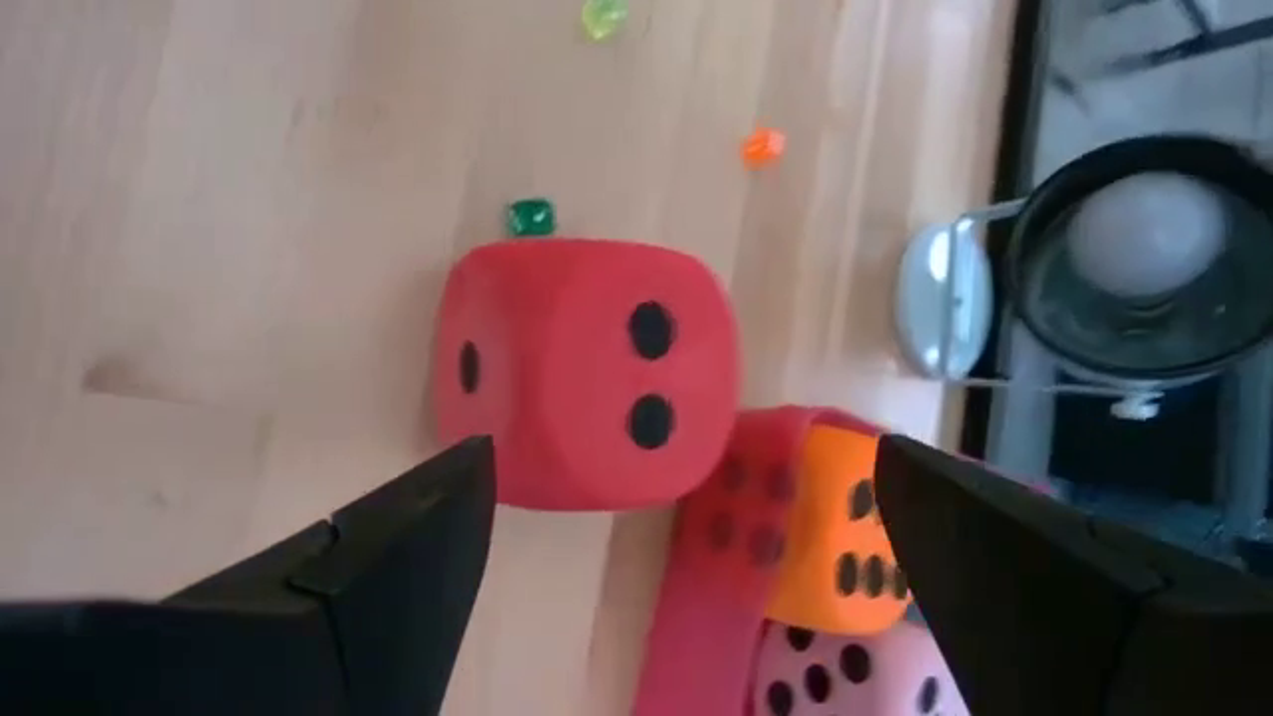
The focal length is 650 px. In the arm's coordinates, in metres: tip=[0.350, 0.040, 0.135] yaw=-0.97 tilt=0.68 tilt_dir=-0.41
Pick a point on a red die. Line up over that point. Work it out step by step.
Red die: pixel (581, 372)
Where the gripper would land: (482, 414)
Error right in the image ≈ 0.019 m
Error up in the image ≈ 0.012 m
Image right, in the arm's axes = (cos(yaw), sin(yaw)) = (cos(-0.97), sin(-0.97)) = (0.565, -0.825)
Image up, in the arm's axes = (-sin(yaw), cos(yaw)) = (0.825, 0.565)
Move = error right * image right + error up * image up = 0.019 * (0.565, -0.825) + 0.012 * (0.825, 0.565) = (0.021, -0.009) m
Target = tip + move = (0.350, 0.040) + (0.021, -0.009) = (0.371, 0.031) m
Distance to move = sqrt(0.021^2 + (-0.009)^2) = 0.023 m
Lined up to begin with (within 0.02 m)? 0.023 >= 0.02, so no
